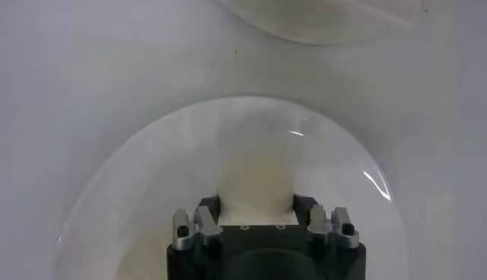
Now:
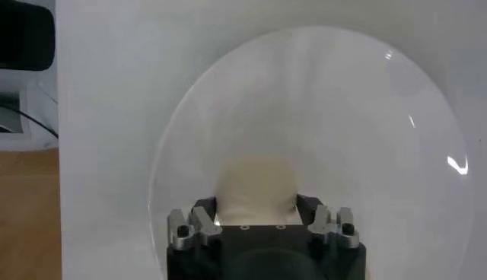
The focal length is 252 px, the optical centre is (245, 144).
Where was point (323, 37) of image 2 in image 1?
[256, 104]
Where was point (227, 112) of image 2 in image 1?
[151, 178]
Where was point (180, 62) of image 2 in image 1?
[107, 120]
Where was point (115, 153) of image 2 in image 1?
[28, 215]
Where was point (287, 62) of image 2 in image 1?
[217, 127]
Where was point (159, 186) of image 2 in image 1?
[68, 258]
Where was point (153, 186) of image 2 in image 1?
[60, 258]
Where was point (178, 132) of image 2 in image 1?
[93, 200]
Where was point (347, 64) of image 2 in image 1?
[282, 130]
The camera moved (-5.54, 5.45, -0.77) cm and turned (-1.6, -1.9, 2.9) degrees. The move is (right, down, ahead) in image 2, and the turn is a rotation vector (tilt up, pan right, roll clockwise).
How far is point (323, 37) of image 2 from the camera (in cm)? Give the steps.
Match in image 1: (256, 104)
Lens distortion: small
Corrected for the turn = (256, 104) rotated by (1.6, 1.9, -2.9) degrees = (262, 96)
Parallax in x = 262 − 323 = -61 px
Pixels from centre = 262 − 245 = 17 px
Depth = (focal length × move right − pixels from centre × move ahead) ÷ parallax = (252 × (-5.54) − 17 × (-0.77)) ÷ (-61) = (-1396.08 − (-13.09)) ÷ (-61) = -1382.99 ÷ (-61) = 22.7 cm
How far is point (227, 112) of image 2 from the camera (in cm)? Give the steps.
Match in image 1: (151, 178)
Lens distortion: small
Corrected for the turn = (151, 178) rotated by (1.6, 1.9, -2.9) degrees = (162, 175)
Parallax in x = 162 − 227 = -65 px
Pixels from centre = 162 − 245 = -83 px
Depth = (focal length × move right − pixels from centre × move ahead) ÷ parallax = (252 × (-5.54) − (-83) × (-0.77)) ÷ (-65) = (-1396.08 − 63.91) ÷ (-65) = -1459.99 ÷ (-65) = 22.5 cm
